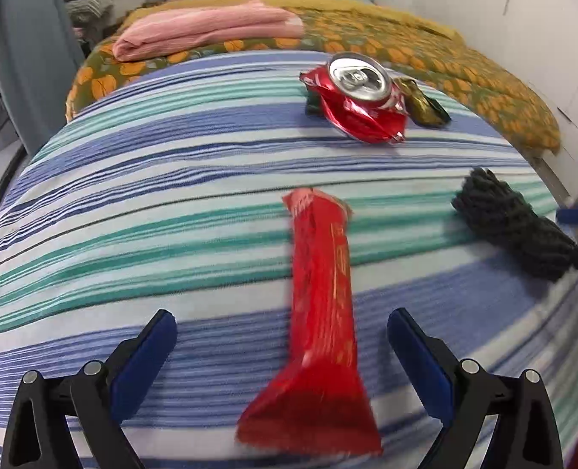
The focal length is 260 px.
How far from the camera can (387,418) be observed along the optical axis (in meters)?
0.090

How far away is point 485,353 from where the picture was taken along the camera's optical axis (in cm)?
10.7

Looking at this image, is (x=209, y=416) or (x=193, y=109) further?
(x=193, y=109)

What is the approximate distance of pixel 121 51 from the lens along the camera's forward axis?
294 millimetres

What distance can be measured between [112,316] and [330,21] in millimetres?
822

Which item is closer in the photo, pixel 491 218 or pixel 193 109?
pixel 491 218

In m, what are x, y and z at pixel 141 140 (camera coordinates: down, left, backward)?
(-0.084, 0.128, -0.192)

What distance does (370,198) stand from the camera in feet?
0.547

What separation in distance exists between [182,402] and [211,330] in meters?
0.037

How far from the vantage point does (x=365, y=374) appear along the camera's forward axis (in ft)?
0.336

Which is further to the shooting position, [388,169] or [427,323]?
[388,169]

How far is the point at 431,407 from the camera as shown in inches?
2.48

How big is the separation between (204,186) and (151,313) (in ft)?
0.289

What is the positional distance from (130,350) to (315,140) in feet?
0.619

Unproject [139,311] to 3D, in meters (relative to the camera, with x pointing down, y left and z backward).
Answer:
(0.038, 0.074, -0.111)

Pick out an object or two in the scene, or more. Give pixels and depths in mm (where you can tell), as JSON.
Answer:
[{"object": "dark gold wrapper", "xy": [423, 102], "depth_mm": 240}, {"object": "folded pink blanket", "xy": [206, 27], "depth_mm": 328}, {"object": "orange flowered quilt", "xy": [496, 89]}, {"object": "long red snack wrapper", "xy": [323, 331], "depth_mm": 81}, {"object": "striped cloth", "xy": [155, 229], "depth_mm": 140}, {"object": "crushed red can", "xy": [357, 98], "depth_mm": 170}]

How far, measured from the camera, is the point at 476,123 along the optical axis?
0.948ft

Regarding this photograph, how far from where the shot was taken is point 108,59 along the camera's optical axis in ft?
0.973
